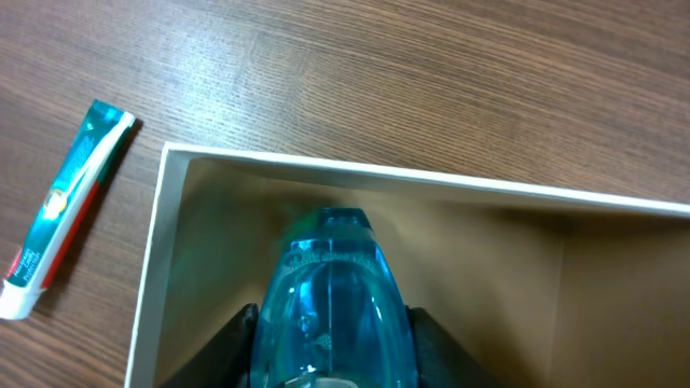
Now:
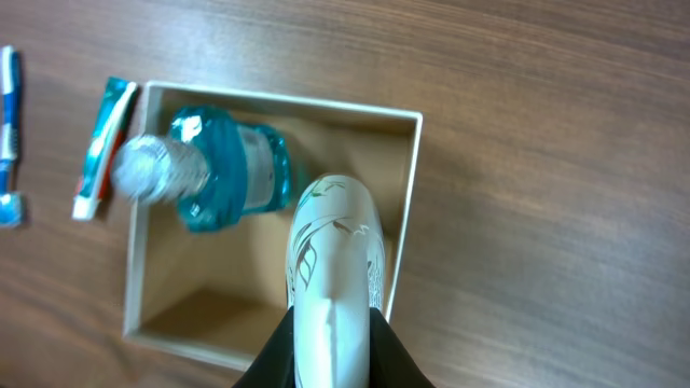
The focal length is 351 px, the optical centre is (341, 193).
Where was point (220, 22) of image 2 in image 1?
[278, 42]
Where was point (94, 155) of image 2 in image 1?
[48, 219]
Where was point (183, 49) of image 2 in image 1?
[216, 73]
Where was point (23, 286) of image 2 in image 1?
out of view
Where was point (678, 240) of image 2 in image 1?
out of view
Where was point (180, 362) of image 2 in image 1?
out of view
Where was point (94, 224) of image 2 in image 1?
[28, 324]
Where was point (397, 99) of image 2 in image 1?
hidden
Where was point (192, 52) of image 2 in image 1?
[229, 79]
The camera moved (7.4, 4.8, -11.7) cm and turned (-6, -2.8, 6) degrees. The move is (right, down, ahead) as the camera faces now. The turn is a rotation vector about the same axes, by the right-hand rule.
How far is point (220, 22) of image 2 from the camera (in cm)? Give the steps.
Same point in image 1: (278, 42)
Lens distortion: small
Corrected for the turn = (278, 42) rotated by (6, 2.8, -6) degrees = (275, 5)
Shift in x = 275 − 220 = 55 px
Pixels from centre = 275 − 341 = -66 px
Depth = (focal length × move right − pixels from centre × move ahead) / shift = (351 × 7.4 − (-66) × (-11.7)) / 55 = (2597.4 − 772.2) / 55 = 1825.2 / 55 = 33.2 cm
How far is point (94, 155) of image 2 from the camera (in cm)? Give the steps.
Same point in image 1: (48, 219)
Lens distortion: small
Corrected for the turn = (48, 219) rotated by (6, 2.8, -6) degrees = (80, 210)
Shift in y = 210 − 155 = 55 px
Pixels from centre = 210 − 193 = 17 px
Depth = (focal length × move down − pixels from centre × move ahead) / shift = (351 × 4.8 − 17 × (-11.7)) / 55 = (1684.8 − (-198.9)) / 55 = 1883.7 / 55 = 34.2 cm
